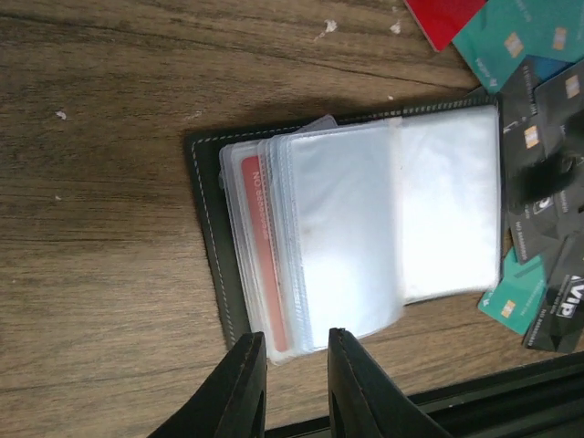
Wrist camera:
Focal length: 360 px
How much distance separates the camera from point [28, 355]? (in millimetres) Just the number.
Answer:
137
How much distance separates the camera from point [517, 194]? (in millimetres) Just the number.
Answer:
209
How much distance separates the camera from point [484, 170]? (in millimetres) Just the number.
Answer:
179
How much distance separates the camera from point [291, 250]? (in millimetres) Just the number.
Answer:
146
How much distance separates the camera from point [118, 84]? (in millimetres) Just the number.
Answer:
129
